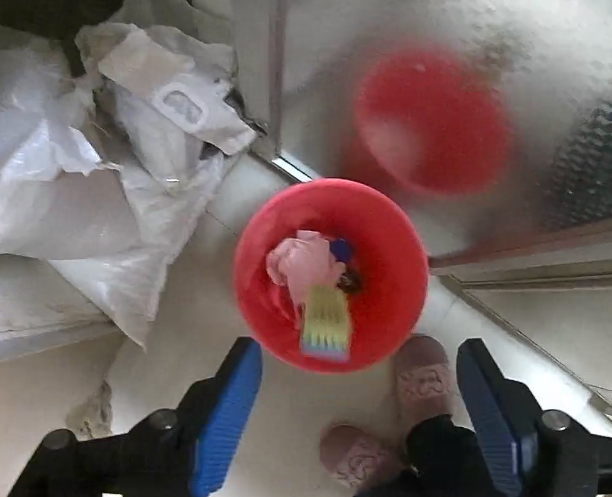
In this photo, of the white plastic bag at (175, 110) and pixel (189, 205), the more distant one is pixel (189, 205).
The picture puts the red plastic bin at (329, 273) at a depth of 59 cm.
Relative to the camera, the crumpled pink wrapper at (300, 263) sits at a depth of 57 cm.
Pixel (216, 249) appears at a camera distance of 68 cm.
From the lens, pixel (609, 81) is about 13 cm away.
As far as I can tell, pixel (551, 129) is 20 cm from the camera.
